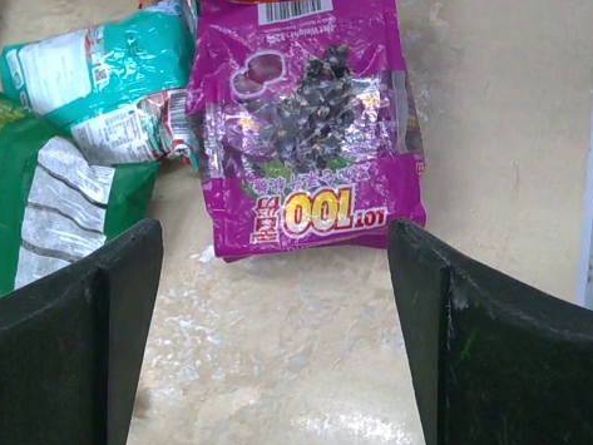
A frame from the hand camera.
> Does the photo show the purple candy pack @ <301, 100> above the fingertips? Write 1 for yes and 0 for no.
1.
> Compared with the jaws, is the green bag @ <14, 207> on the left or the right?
Left, I think.
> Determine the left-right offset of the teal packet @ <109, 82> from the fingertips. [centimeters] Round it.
Maybe 12 cm to the left.
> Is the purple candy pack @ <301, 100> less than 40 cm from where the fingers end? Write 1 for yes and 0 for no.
1
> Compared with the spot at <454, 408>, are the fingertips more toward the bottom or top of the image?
The fingertips are closer to the top edge than the spot at <454, 408>.
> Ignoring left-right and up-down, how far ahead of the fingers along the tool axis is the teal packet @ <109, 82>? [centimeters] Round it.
About 19 cm, forward only.
